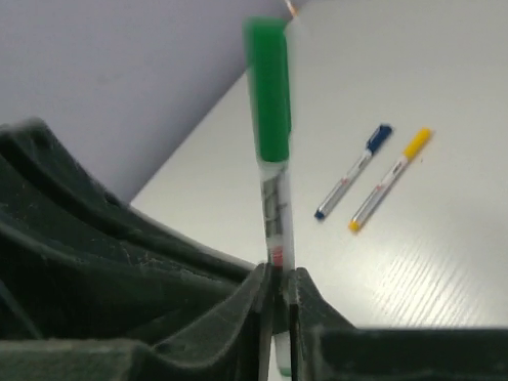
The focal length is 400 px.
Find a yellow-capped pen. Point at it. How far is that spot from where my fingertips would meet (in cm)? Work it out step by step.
Where the fingertips would meet: pixel (290, 272), depth ≈ 14.9 cm
Yellow-capped pen: pixel (412, 150), depth ≈ 43.4 cm
Forward = object depth - fingertip depth = 43.4 - 14.9 = 28.5 cm
Right of the fingertips ≈ 12.5 cm
Down from the fingertips ≈ -9.9 cm
Total distance = √(forward² + right² + down²) = √(28.5² + 12.5² + (-9.9)²) = 32.7 cm
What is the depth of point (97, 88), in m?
0.633
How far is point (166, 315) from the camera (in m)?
0.148
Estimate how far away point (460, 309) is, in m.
0.323
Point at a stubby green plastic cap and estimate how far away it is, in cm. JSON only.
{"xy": [264, 39], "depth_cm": 11.4}
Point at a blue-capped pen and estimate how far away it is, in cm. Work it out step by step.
Location: (383, 132)
Opposite edges: (316, 218), (388, 125)
Size in the image = √((388 - 316)² + (218 - 125)²) = 118 px
Physical size ≈ 14.1 cm
Depth = focal length · physical size / size in the image = 400 · 14.1 / 118 = 47.8 cm
